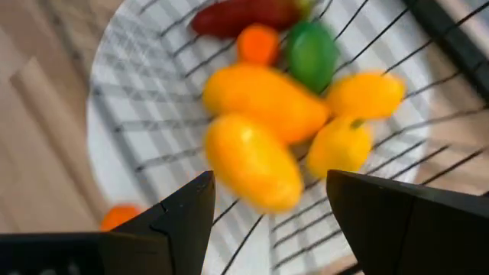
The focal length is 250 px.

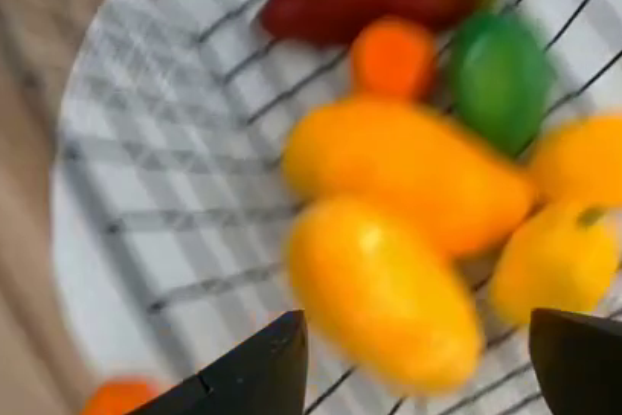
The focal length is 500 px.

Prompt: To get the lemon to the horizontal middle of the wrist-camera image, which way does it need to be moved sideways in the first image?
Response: left

